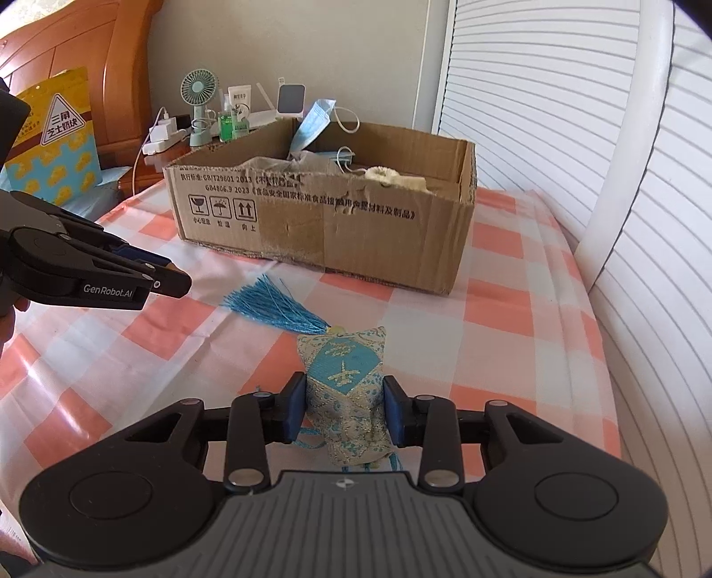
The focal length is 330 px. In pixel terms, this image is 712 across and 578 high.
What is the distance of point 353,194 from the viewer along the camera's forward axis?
0.671 ft

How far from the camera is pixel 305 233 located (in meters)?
0.23

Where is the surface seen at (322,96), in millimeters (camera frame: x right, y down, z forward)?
(-72, -619, 846)

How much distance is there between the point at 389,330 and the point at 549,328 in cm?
12.5

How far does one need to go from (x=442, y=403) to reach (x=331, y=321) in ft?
0.42

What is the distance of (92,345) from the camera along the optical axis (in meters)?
0.19

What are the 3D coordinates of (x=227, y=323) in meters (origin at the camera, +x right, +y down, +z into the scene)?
(-0.080, 0.013, 0.212)

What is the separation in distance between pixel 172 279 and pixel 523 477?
20.8cm

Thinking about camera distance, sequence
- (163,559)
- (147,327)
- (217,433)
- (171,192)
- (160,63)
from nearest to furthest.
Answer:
(163,559) < (217,433) < (147,327) < (171,192) < (160,63)

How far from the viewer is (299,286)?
24.4cm

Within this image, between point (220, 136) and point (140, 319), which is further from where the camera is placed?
point (220, 136)

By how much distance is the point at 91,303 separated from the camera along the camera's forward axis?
0.389 feet

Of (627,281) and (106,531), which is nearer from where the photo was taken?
(106,531)

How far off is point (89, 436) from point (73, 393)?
40 mm

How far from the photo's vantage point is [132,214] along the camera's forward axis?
1.059 feet

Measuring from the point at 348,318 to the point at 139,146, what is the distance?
82.0 centimetres

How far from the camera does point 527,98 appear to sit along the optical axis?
425 millimetres

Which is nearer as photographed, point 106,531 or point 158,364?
point 106,531

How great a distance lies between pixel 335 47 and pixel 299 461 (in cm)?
100.7

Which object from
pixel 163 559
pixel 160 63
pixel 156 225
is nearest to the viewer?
pixel 163 559

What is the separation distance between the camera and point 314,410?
0.14 meters

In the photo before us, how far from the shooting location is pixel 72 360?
173 millimetres

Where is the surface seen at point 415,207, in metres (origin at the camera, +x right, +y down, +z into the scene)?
(0.042, -0.060, 0.196)
